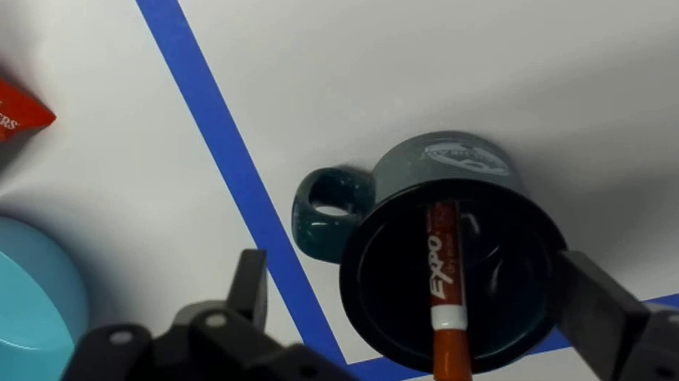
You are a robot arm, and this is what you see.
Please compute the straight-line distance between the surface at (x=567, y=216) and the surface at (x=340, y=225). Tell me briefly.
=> approx 0.151m
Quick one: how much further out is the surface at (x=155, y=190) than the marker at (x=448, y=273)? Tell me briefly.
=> Around 0.082m, I think.
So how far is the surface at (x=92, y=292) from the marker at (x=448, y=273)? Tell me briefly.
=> I get 0.271m.
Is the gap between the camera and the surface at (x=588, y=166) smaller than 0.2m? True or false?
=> False
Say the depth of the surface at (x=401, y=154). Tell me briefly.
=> Maybe 0.292m.
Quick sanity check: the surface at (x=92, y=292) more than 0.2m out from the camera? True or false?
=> True
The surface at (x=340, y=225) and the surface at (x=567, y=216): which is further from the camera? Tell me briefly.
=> The surface at (x=567, y=216) sits farther back.
